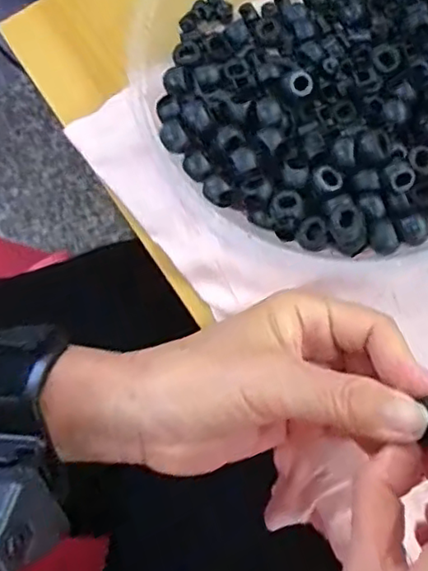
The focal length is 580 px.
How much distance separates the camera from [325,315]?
26.1 cm

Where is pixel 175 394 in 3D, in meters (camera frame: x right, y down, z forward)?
(-0.012, 0.039, 0.252)

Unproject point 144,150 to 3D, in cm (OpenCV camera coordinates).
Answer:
(-3.7, -7.8, 32.9)

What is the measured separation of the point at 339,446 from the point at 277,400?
65 millimetres

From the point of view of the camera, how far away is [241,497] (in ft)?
1.461

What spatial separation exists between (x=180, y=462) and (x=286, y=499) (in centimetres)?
5.9

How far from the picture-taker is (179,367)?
25.7cm

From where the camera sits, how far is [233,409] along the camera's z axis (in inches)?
9.68

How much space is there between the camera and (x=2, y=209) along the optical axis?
36.08 inches

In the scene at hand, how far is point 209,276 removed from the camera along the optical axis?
0.310m

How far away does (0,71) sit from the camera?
94.0 cm

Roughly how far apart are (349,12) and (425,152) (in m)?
0.097

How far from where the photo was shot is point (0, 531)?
0.827ft

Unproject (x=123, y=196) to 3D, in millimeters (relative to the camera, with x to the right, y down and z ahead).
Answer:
(-46, -52, 328)

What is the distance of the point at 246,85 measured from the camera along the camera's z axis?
1.007 feet
